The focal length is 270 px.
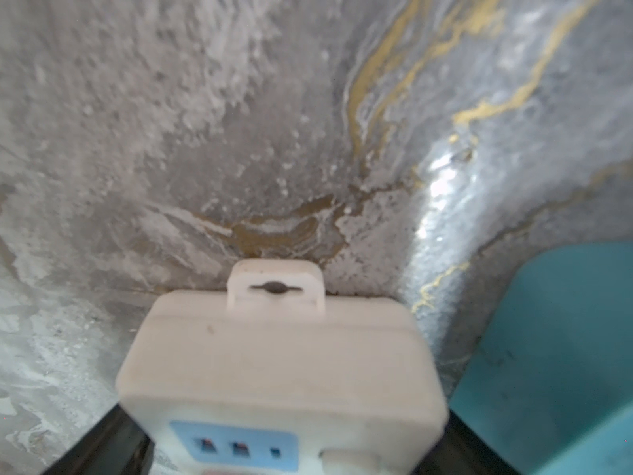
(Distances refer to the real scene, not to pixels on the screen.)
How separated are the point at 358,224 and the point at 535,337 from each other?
5.1 centimetres

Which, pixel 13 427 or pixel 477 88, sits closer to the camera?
pixel 477 88

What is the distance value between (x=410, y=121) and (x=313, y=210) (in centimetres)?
2.6

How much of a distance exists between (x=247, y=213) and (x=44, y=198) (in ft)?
0.176

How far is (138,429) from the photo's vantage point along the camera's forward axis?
67mm

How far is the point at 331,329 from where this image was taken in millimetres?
67

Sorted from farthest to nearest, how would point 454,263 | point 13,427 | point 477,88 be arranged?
point 13,427 → point 454,263 → point 477,88

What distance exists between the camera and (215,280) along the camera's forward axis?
0.078m

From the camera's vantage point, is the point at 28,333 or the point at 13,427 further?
the point at 13,427

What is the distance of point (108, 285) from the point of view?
0.258ft

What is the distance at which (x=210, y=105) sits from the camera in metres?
0.050

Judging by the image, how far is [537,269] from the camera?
74 millimetres

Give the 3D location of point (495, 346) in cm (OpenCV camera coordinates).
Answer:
(5.3, 3.1, 8.9)

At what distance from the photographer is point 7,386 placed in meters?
0.124

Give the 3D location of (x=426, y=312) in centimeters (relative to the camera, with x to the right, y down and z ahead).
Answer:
(3.3, 2.2, 8.8)

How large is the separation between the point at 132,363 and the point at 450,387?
11.5 centimetres

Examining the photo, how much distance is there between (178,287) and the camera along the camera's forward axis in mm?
79

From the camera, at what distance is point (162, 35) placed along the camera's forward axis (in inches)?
1.69

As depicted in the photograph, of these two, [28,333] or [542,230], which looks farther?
[28,333]

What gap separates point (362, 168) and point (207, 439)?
81mm

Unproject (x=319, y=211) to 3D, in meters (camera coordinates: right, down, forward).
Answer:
(0.000, -0.006, 0.065)

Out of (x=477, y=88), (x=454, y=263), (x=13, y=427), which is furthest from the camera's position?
(x=13, y=427)
